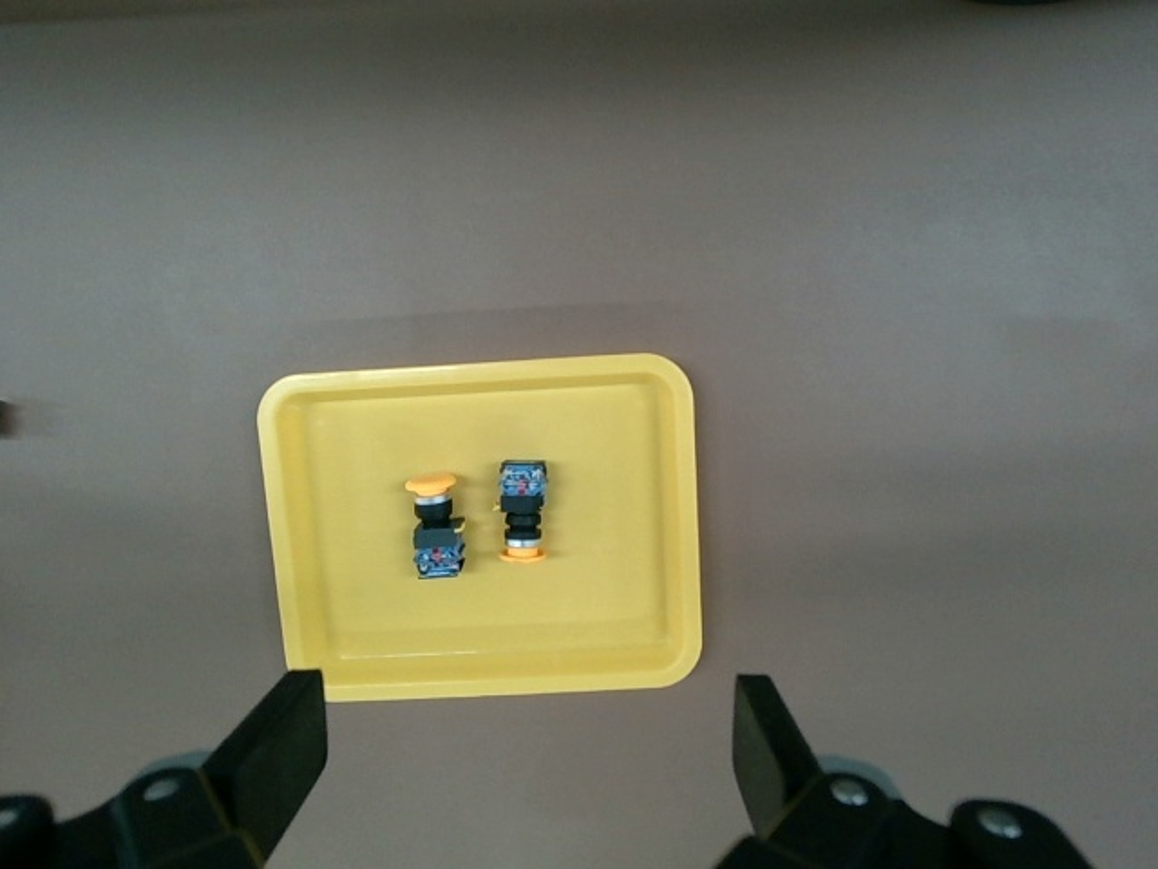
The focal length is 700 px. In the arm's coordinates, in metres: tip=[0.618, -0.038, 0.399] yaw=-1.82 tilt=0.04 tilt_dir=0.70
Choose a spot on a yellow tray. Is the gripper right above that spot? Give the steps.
Yellow tray: pixel (597, 616)
Going straight down, the gripper lands at: (581, 465)
Error right in the image: about 0.012 m
Error up in the image: about -0.127 m
Image right, in the arm's axes = (cos(yaw), sin(yaw)) = (cos(-1.82), sin(-1.82)) = (-0.247, -0.969)
Image up, in the arm's axes = (-sin(yaw), cos(yaw)) = (0.969, -0.247)
Move = error right * image right + error up * image up = 0.012 * (-0.247, -0.969) + (-0.127) * (0.969, -0.247) = (-0.126, 0.020) m
Target = tip + move = (0.618, -0.038) + (-0.126, 0.020) = (0.492, -0.018) m
Distance to move = sqrt((-0.126)^2 + 0.020^2) = 0.128 m
Lined up (within 0.02 m)? 0.128 >= 0.02, so no
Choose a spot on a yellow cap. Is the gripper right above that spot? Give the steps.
Yellow cap: pixel (427, 484)
Going straight down, the gripper lands at: (581, 465)
Error right in the image: about -0.117 m
Error up in the image: about -0.010 m
Image right, in the arm's axes = (cos(yaw), sin(yaw)) = (cos(-1.82), sin(-1.82)) = (-0.247, -0.969)
Image up, in the arm's axes = (-sin(yaw), cos(yaw)) = (0.969, -0.247)
Move = error right * image right + error up * image up = -0.117 * (-0.247, -0.969) + (-0.010) * (0.969, -0.247) = (0.019, 0.116) m
Target = tip + move = (0.618, -0.038) + (0.019, 0.116) = (0.637, 0.078) m
Distance to move = sqrt(0.019^2 + 0.116^2) = 0.118 m
Lined up (within 0.02 m)? 0.118 >= 0.02, so no
